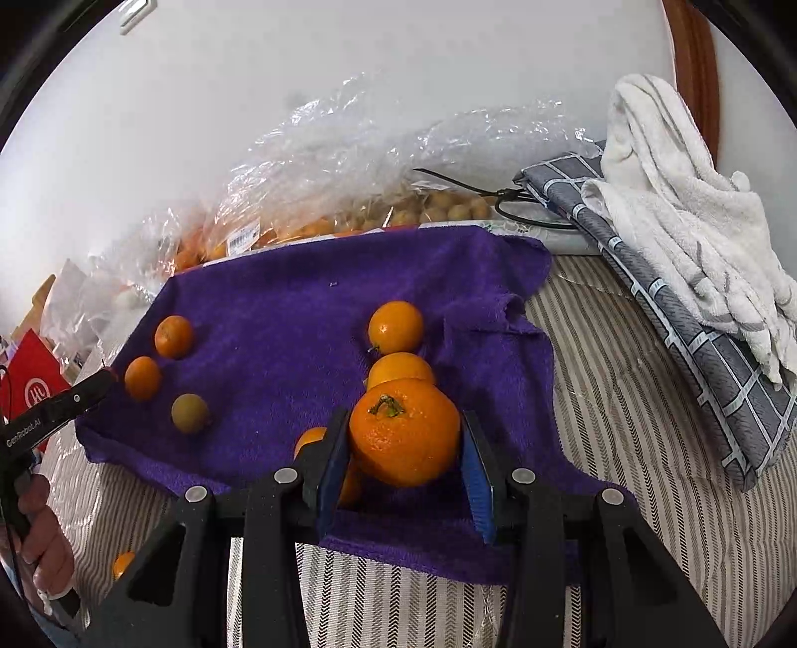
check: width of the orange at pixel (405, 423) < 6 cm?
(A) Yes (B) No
(A)
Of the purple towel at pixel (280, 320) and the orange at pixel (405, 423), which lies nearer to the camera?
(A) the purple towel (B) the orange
(B)
